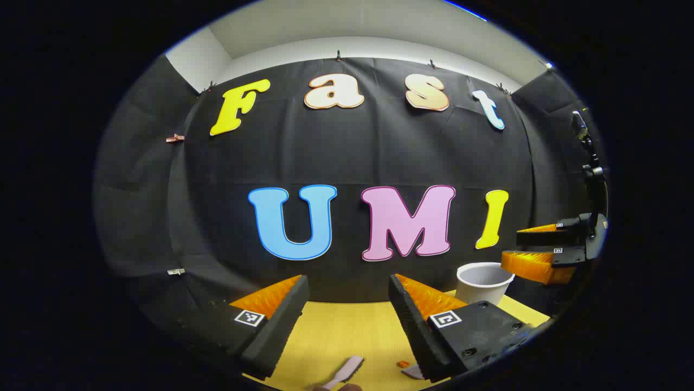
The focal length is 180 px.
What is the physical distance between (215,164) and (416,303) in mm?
556

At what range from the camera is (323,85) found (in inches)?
15.69

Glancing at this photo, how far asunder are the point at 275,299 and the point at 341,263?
1.122 ft

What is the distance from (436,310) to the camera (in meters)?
0.08

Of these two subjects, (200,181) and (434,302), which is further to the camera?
(200,181)

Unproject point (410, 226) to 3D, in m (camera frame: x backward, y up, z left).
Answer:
(-0.413, -0.079, -0.161)

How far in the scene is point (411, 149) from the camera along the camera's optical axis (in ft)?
1.33

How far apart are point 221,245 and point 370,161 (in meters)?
0.50

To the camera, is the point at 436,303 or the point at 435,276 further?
the point at 435,276

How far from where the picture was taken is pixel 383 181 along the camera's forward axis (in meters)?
0.41

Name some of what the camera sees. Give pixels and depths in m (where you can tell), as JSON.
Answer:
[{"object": "orange scrap", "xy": [402, 364]}, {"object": "desk", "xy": [347, 330], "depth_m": 0.300}]

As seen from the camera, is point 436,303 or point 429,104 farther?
point 429,104

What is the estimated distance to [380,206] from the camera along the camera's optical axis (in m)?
0.41

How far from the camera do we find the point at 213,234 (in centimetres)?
39.8

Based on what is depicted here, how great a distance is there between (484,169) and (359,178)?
0.41m

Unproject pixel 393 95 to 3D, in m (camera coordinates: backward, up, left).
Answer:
(-0.399, 0.335, -0.135)

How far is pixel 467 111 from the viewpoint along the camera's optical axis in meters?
0.41

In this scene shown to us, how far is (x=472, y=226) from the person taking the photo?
0.42 metres
